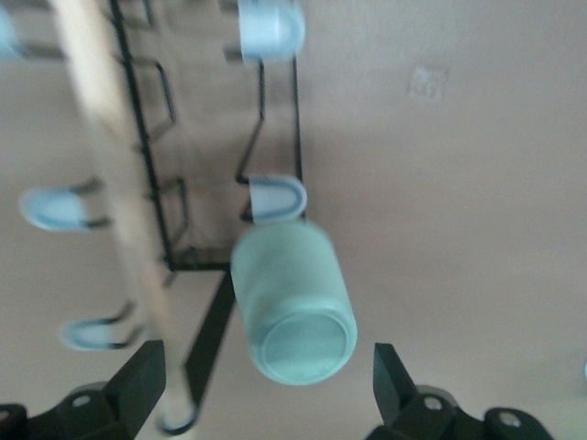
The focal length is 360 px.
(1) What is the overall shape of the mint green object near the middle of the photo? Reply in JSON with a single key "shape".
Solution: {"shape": "cylinder"}
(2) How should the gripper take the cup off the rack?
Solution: Grip its sides gently and slide it off the prong.
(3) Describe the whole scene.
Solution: A black wire rack with a pale upright post and several light blue-tipped prongs stands over a plain, light grey-beige surface. A mint green cup hangs from one of the prongs. Two black gripper fingers reach in from the bottom corners of the view.
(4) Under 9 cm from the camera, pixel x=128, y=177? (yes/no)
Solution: no
